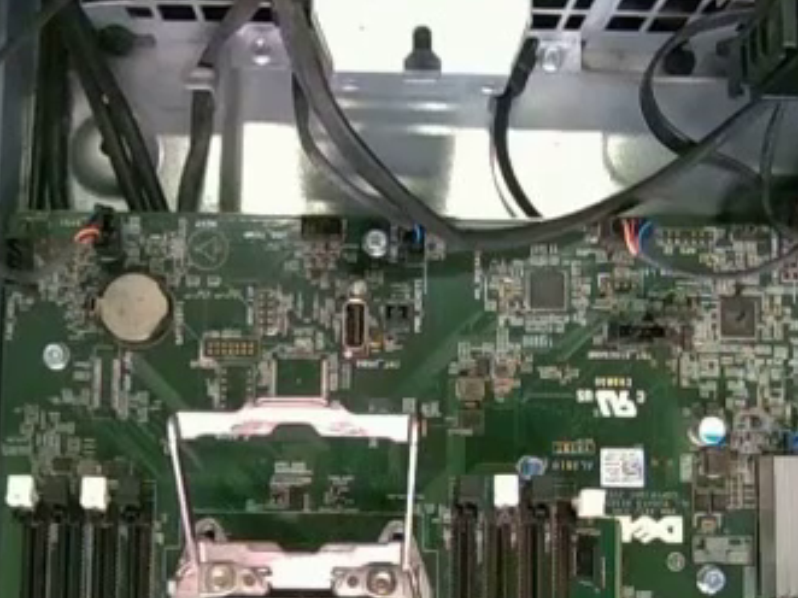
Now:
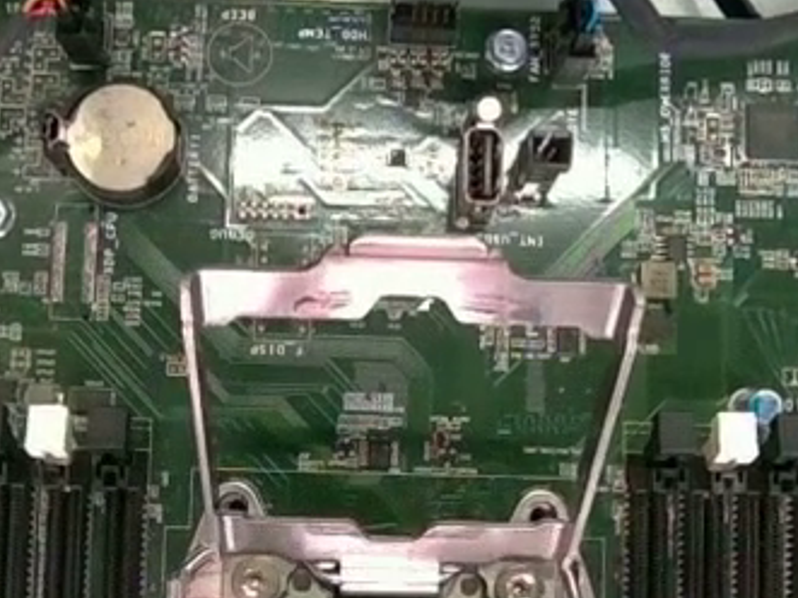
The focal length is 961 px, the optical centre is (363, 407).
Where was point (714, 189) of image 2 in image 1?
[509, 328]
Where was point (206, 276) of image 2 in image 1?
[180, 415]
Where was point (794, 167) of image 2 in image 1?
[560, 313]
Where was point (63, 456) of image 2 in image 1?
[103, 507]
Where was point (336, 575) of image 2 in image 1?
[269, 576]
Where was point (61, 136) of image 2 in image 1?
[97, 308]
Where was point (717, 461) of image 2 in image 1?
[496, 504]
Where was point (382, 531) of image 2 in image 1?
[296, 549]
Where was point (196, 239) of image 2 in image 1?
[181, 368]
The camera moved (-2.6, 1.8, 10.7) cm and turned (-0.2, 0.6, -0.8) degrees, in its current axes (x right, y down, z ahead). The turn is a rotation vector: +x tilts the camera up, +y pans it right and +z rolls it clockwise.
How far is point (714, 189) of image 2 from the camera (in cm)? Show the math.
In image 1: (509, 328)
Lens distortion: small
Corrected for the turn = (509, 328) rotated by (0.2, -0.6, 0.8) degrees = (500, 327)
Disparity in x = 500 − 714 = -214 px
Pixels from centre = 500 − 363 = 137 px
Depth = (focal length × move right − pixels from centre × move ahead) ÷ disparity = (961 × (-2.6) − 137 × 10.7) ÷ (-214) = (-2498.6 − 1465.9) ÷ (-214) = -3964.5 ÷ (-214) = 18.5 cm
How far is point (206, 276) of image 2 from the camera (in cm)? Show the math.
In image 1: (180, 415)
Lens distortion: small
Corrected for the turn = (180, 415) rotated by (0.2, -0.6, 0.8) degrees = (169, 409)
Disparity in y = 409 − 276 = 133 px
Pixels from centre = 409 − 407 = 2 px
Depth = (focal length × move down − pixels from centre × move ahead) ÷ disparity = (961 × 1.8 − 2 × 10.7) ÷ 133 = (1729.8 − 21.4) ÷ 133 = 1708.4 ÷ 133 = 12.8 cm
